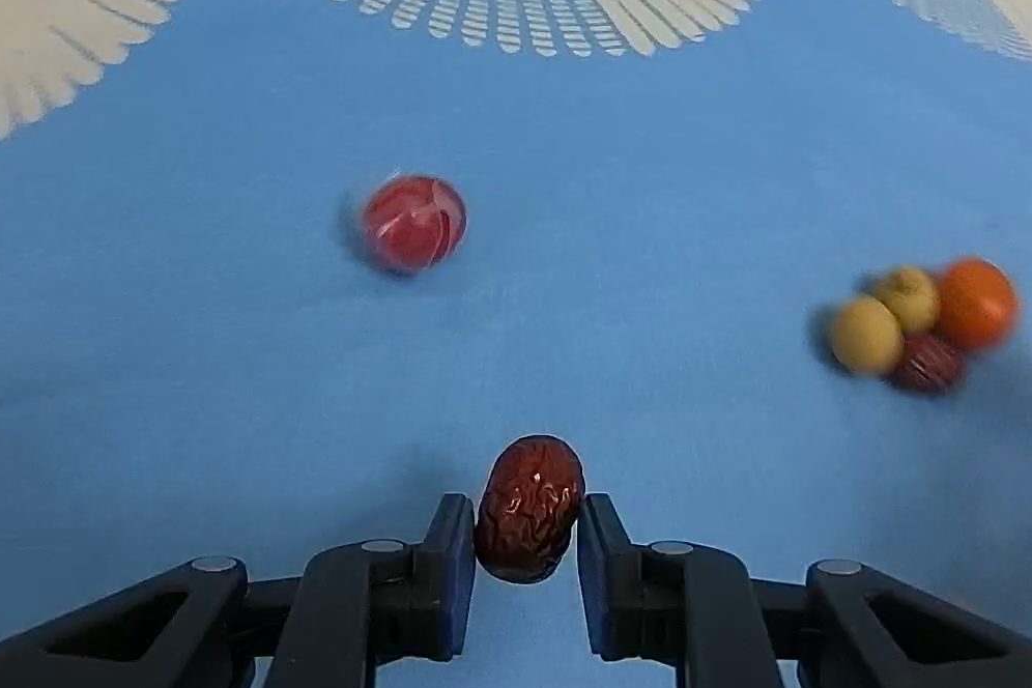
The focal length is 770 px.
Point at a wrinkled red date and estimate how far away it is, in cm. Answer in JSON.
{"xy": [529, 510], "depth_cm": 14.9}
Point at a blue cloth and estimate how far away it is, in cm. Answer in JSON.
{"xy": [139, 380], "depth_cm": 21.7}
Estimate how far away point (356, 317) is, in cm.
24.0
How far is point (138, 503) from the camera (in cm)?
19.8
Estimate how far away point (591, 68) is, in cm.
31.2
